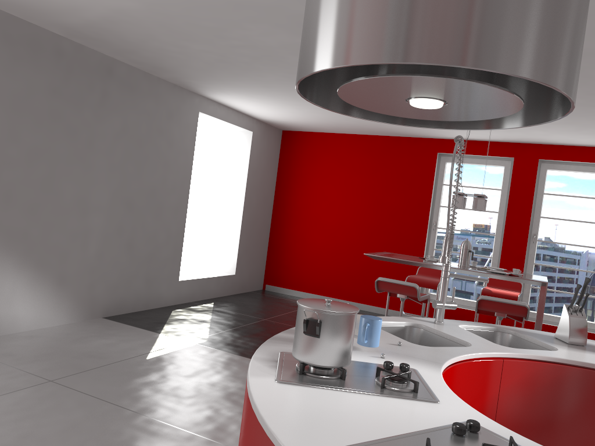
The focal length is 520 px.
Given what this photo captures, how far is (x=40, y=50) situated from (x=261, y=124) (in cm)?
374

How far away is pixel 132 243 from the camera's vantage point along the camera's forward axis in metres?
5.56

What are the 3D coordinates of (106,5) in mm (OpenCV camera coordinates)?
(-1333, -1515, 3588)

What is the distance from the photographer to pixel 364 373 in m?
1.58

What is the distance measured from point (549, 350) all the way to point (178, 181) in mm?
4689

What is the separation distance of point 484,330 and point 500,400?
572 millimetres

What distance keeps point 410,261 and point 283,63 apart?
2219mm

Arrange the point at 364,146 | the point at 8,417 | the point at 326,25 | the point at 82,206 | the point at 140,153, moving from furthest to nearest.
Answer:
1. the point at 364,146
2. the point at 140,153
3. the point at 82,206
4. the point at 8,417
5. the point at 326,25

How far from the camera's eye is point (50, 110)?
14.7ft

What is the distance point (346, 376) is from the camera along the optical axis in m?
1.52

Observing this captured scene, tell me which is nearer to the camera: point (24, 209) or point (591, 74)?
point (591, 74)

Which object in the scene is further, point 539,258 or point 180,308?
point 539,258

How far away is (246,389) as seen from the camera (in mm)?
1401

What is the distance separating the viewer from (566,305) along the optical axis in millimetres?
2525

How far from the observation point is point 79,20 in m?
4.00

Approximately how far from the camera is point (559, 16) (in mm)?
982

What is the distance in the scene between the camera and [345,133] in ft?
25.7

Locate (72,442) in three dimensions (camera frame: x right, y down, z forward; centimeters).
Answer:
(-117, 115, 269)

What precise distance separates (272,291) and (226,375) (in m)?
4.24

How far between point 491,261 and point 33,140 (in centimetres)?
568

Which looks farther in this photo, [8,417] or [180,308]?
[180,308]

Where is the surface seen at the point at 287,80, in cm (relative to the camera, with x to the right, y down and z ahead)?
(-10, -140, 504)

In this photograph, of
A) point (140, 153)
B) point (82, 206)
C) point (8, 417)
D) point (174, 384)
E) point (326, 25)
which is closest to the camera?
point (326, 25)
